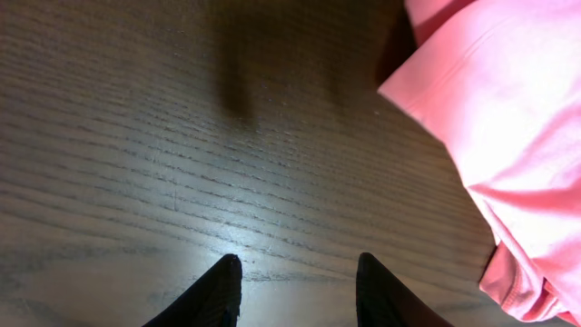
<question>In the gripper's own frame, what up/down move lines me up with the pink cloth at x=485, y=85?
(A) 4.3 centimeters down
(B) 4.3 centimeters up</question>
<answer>(B)</answer>
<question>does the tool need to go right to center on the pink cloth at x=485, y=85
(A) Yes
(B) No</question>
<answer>(A)</answer>
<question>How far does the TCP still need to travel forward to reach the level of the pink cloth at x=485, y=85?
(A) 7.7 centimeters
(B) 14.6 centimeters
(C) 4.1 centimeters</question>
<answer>(A)</answer>
